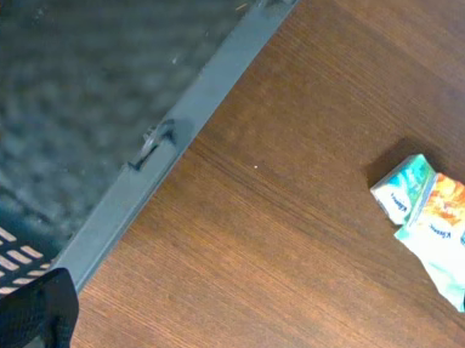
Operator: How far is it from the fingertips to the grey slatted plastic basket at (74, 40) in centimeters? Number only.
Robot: 42.2
